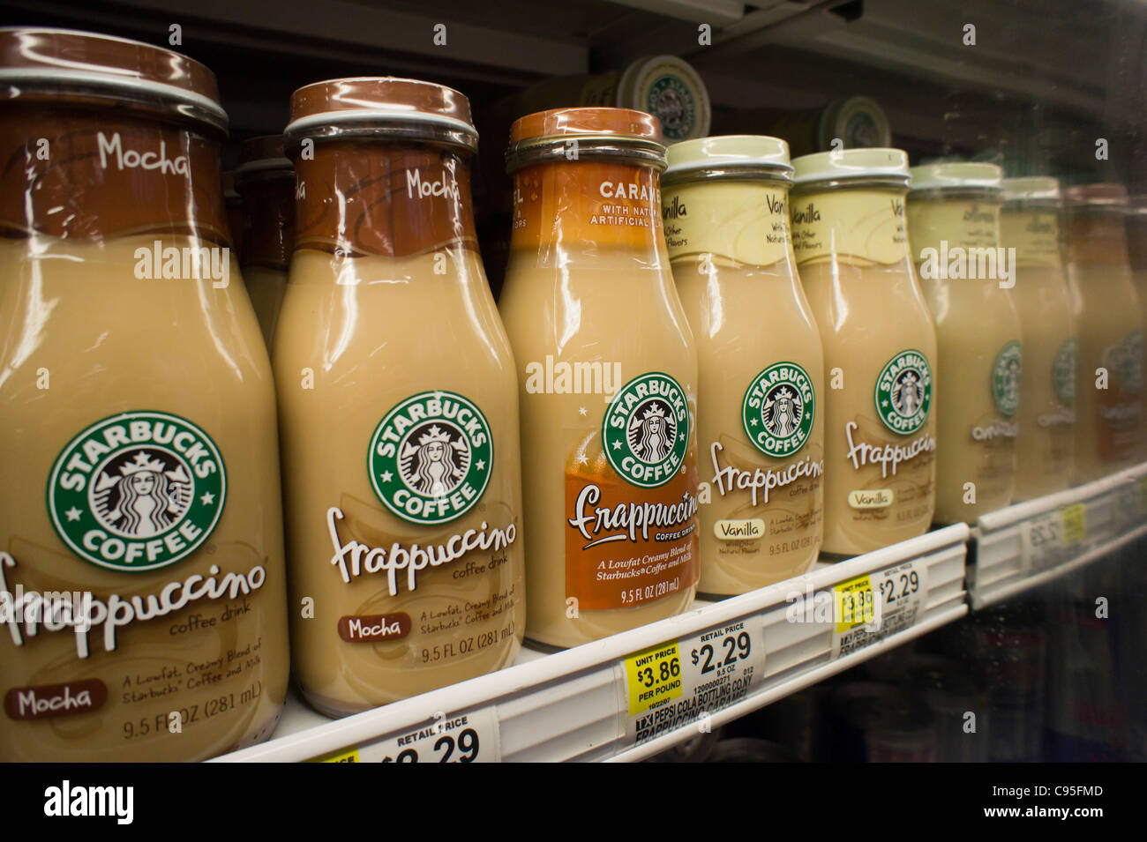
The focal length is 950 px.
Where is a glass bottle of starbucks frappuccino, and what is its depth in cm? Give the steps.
Position in the image: (393, 404)
Opposite edges: (379, 78), (408, 692)
Span in the image = sqrt((408 - 379)**2 + (692 - 78)**2) = 615 px
Actual span ~ 16.0 cm
Distance = focal length * actual span / span in the image = 950 * 16.0 / 615 = 24.7 cm
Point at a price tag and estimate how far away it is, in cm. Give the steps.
Position in the image: (435, 742)
Opposite edges: (318, 758), (497, 731)
Span in the image = sqrt((497 - 318)**2 + (758 - 731)**2) = 181 px
Actual span ~ 4.6 cm
Distance = focal length * actual span / span in the image = 950 * 4.6 / 181 = 24.1 cm
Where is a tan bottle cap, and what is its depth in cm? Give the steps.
Position in the image: (379, 112)
Opposite edges: (290, 108), (469, 115)
Span in the image = sqrt((469 - 290)**2 + (115 - 108)**2) = 179 px
Actual span ~ 4.6 cm
Distance = focal length * actual span / span in the image = 950 * 4.6 / 179 = 24.4 cm
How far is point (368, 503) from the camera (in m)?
0.24
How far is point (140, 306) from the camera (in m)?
0.22
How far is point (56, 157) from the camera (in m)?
0.21
